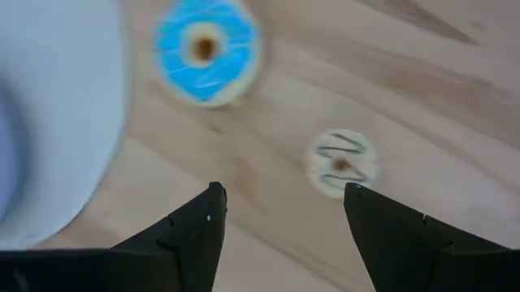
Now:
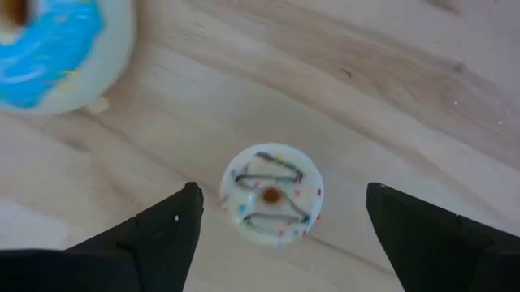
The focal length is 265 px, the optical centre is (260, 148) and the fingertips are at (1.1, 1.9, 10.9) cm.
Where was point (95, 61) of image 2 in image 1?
[241, 76]
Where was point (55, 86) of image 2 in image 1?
[221, 90]
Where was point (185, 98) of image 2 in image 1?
[287, 101]
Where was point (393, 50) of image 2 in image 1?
[430, 71]
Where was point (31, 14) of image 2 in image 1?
[214, 54]
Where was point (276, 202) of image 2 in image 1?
[343, 168]
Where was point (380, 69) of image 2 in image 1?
[420, 84]
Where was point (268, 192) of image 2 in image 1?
[337, 161]
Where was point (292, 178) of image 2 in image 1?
[356, 149]
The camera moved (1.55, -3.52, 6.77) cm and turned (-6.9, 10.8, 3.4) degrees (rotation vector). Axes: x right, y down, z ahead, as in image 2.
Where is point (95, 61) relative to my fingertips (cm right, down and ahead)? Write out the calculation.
Match in image 1: (241, 76)
Lens distortion: small
Corrected for the turn = (241, 76) rotated by (6.9, -10.8, -3.4) degrees = (182, 40)
Disparity in x = 182 - 95 = 87 px
Pixels from centre = 182 - 260 = -78 px
Depth = (focal length · move right - pixels from centre · move ahead) / disparity = (265 · 1.55 - (-78) · 6.77) / 87 = (410.75 - (-528.06)) / 87 = 938.81 / 87 = 10.8 cm
Right of the camera = (x - centre x) · depth / focal length = (95 - 260) · 10.8 / 265 = -6.7 cm
Down from the camera = (y - centre y) · depth / focal length = (61 - 148) · 10.8 / 265 = -3.5 cm
Offset = (right, down, depth) - fingertips = (-6.7, -3.5, 10.8) - (1.1, 1.9, 10.9) = (-7.8, -5.4, -0.1) cm
If I closed now, would that point be between the fingertips? no
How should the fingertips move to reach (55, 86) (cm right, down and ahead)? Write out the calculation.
Match in image 1: (221, 90)
Lens distortion: small
Corrected for the turn = (221, 90) rotated by (6.9, -10.8, -3.4) degrees = (161, 56)
Disparity in x = 161 - 55 = 106 px
Pixels from centre = 161 - 260 = -99 px
Depth = (focal length · move right - pixels from centre · move ahead) / disparity = (265 · 1.55 - (-99) · 6.77) / 106 = (410.75 - (-670.23)) / 106 = 1080.98 / 106 = 10.2 cm
Right of the camera = (x - centre x) · depth / focal length = (55 - 260) · 10.2 / 265 = -7.9 cm
Down from the camera = (y - centre y) · depth / focal length = (86 - 148) · 10.2 / 265 = -2.4 cm
Offset = (right, down, depth) - fingertips = (-7.9, -2.4, 10.2) - (1.1, 1.9, 10.9) = (-9.0, -4.3, -0.7) cm
If I closed now, would that point be between the fingertips? no
